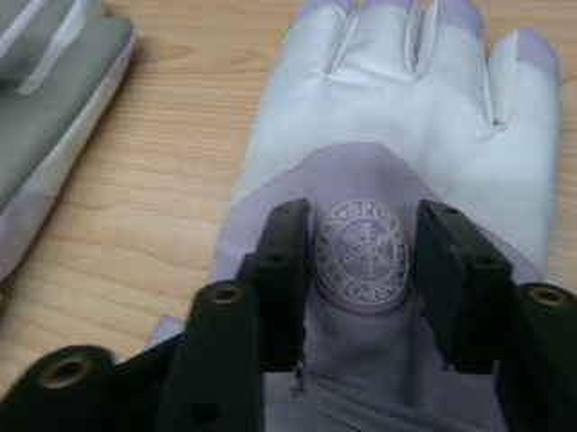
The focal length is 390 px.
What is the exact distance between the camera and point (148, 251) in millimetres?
158

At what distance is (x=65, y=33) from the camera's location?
19.5cm

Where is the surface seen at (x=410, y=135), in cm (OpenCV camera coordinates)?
(3.5, -2.3, 10.9)

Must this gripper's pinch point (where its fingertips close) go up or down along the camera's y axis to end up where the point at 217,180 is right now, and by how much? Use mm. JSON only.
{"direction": "up", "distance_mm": 23}

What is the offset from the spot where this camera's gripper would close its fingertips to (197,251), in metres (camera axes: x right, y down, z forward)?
(-0.054, 0.005, 0.043)

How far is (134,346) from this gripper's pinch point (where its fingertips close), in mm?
88

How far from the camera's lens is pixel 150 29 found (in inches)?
8.71

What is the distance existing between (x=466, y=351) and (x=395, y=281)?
0.02 metres

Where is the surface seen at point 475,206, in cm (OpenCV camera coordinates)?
(5.0, -0.3, 10.1)

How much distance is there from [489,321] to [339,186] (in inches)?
1.96

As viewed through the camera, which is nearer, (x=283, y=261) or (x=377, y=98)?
(x=283, y=261)

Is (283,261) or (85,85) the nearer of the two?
(283,261)

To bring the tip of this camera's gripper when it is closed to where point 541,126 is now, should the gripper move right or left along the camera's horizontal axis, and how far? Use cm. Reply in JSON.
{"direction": "right", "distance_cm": 5.7}

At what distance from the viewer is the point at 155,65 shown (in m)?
0.21

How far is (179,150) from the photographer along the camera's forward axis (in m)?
0.18

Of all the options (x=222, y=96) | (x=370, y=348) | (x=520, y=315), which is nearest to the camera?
(x=520, y=315)

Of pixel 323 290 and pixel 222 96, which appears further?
pixel 222 96

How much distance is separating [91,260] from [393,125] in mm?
126

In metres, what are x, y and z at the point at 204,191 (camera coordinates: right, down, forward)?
(-0.034, -0.010, 0.165)

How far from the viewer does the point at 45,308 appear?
15.4 cm

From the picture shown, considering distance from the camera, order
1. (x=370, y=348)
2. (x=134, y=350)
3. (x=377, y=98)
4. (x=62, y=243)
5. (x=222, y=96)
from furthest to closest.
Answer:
1. (x=222, y=96)
2. (x=62, y=243)
3. (x=134, y=350)
4. (x=377, y=98)
5. (x=370, y=348)

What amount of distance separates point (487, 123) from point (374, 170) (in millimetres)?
41

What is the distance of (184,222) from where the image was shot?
0.16m

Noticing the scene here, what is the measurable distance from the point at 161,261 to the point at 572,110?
0.18 meters

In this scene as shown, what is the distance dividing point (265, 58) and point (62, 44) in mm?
94

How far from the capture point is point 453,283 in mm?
74

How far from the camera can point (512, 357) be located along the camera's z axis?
0.07 metres
